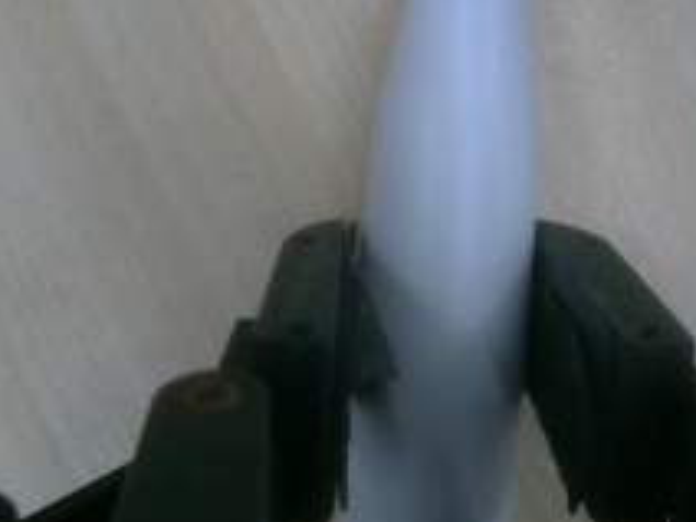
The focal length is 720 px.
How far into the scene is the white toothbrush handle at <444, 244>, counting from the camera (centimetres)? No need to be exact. 8 centimetres.
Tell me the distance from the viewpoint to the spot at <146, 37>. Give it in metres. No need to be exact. 0.11 metres.
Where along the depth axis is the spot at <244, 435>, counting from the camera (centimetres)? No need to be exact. 6 centimetres.
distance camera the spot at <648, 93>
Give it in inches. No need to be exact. 4 inches.
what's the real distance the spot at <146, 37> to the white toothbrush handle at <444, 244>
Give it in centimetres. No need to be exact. 6 centimetres.
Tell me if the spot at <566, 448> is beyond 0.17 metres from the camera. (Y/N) N.
